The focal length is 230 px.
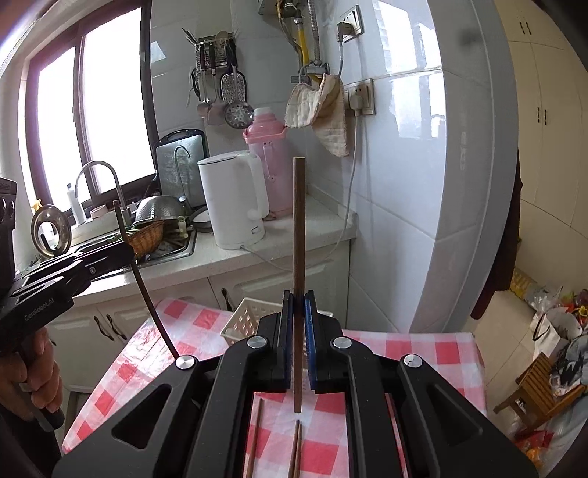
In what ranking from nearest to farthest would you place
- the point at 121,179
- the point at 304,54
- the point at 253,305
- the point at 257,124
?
the point at 253,305, the point at 304,54, the point at 257,124, the point at 121,179

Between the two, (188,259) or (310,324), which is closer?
(310,324)

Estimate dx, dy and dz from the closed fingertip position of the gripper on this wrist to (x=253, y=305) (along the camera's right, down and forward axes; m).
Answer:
(-0.069, 0.065, 0.231)

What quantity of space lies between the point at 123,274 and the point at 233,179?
460 mm

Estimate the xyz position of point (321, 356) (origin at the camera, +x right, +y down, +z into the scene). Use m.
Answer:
(0.010, 0.041, 0.075)

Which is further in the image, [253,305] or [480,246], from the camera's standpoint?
[480,246]

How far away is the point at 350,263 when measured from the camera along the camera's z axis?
757mm

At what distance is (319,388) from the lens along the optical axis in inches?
2.62

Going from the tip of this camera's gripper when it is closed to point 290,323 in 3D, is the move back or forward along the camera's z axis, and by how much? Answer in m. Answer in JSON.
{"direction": "back", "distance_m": 0.035}

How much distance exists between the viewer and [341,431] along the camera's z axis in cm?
26.5

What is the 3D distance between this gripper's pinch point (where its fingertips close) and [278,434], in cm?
30.7

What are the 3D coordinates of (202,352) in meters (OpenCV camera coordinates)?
(-0.204, 0.239, 0.427)

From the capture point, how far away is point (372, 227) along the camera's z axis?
570mm

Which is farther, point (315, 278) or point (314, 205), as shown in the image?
point (314, 205)

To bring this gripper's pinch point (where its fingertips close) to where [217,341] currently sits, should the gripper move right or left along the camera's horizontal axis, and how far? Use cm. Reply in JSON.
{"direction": "left", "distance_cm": 17.6}

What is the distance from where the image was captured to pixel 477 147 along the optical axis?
301 millimetres

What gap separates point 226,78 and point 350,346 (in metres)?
0.888

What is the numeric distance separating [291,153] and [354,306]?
2.144 feet

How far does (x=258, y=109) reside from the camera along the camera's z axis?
62.3 centimetres

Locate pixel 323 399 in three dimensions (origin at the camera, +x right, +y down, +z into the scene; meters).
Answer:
(0.049, 0.270, 0.321)

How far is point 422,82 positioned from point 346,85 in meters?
0.259

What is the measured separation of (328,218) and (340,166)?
170 mm

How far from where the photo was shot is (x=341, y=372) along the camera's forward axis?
0.227 ft

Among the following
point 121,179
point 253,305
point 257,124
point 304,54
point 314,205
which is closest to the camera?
point 253,305

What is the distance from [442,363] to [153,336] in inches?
26.10

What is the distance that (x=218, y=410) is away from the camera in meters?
0.047

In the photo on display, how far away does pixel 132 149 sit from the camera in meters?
0.911
